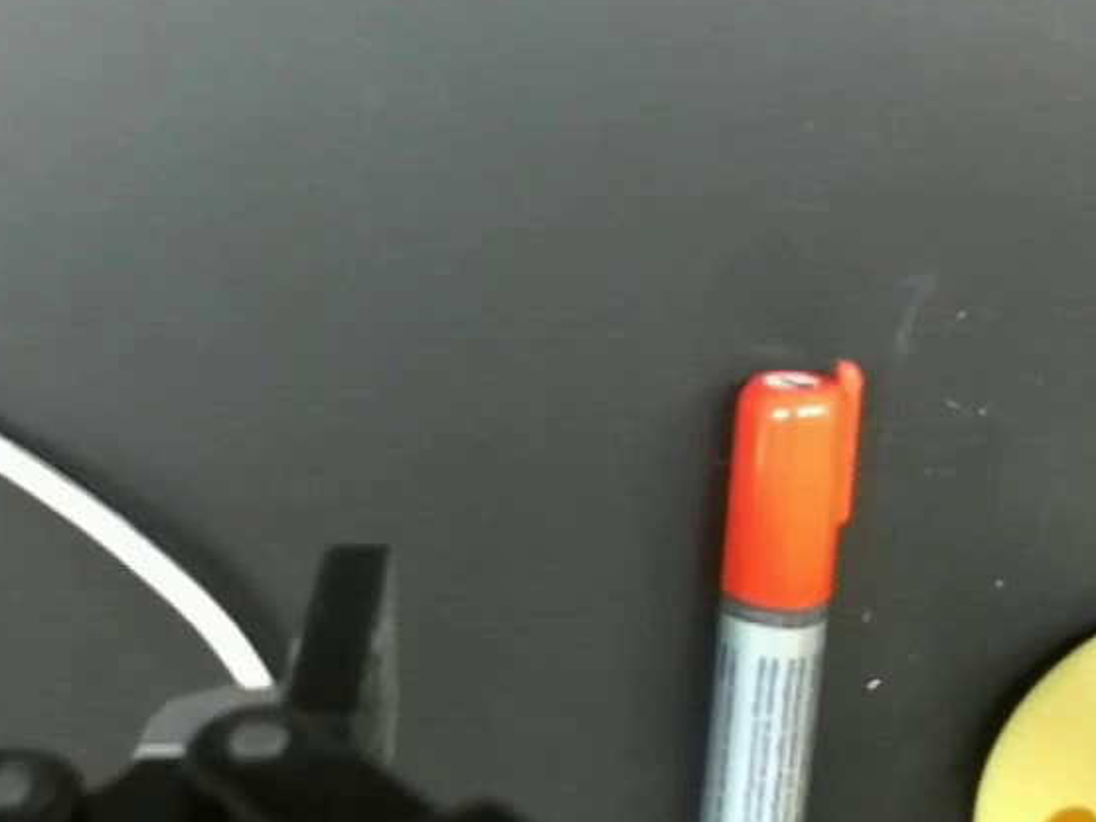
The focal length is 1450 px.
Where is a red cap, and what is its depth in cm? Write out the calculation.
Position in the image: (790, 494)
Edge pixels: (780, 609), (800, 372)
Span in pixels = √((800 - 780)² + (609 - 372)²) = 238 px
Actual span ≈ 3.9 cm
Depth = focal length · actual span / span in pixels = 1450 · 3.9 / 238 = 23.8 cm
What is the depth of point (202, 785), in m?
0.11
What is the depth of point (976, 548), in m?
0.25
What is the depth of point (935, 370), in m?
0.24
